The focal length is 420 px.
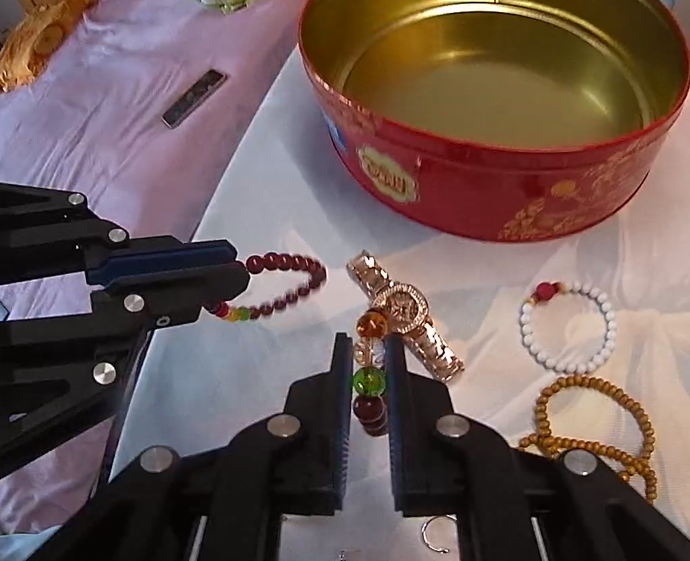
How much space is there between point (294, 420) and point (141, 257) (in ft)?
0.26

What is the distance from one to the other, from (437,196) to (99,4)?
5.568ft

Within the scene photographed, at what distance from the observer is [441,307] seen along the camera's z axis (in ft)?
0.72

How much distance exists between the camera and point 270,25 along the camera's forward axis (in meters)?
0.73

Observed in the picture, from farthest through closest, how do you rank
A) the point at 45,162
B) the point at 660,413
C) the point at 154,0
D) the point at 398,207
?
the point at 154,0 > the point at 45,162 > the point at 398,207 > the point at 660,413

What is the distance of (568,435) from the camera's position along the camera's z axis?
0.582 feet

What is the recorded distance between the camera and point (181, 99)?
71.6cm

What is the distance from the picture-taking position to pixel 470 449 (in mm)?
74

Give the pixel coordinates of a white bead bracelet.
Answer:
(570, 326)

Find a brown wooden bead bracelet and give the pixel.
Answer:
(597, 427)

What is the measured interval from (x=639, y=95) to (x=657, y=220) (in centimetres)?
11.5

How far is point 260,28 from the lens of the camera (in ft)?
2.41

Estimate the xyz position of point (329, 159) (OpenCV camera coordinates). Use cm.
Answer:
(-1.1, -8.3, 27.5)

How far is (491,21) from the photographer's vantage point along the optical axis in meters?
0.30

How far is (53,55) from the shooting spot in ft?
3.53

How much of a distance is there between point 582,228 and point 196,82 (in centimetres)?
77.1

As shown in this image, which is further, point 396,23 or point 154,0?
point 154,0

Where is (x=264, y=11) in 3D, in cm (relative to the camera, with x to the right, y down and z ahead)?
(-18.8, -57.9, 75.3)

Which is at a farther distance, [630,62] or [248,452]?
[630,62]

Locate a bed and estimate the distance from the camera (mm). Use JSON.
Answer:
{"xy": [98, 116], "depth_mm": 798}
